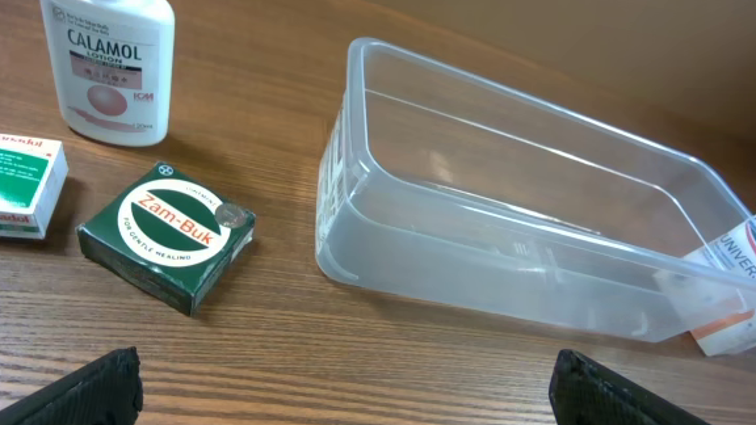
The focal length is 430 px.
Q: With the gripper camera view in mind, would the dark green Zam-Buk box at <167, 236> be wider than 10 cm?
A. Yes B. No
A: B
Q: If the small Calamol bottle were slid to the dark green Zam-Buk box at <167, 236>, which way would it move in the image, down or up?
A. down B. up
A: A
Q: which way must the dark green Zam-Buk box at <167, 236> travel sideways to end up centred in the photo?
A. left B. right
A: B
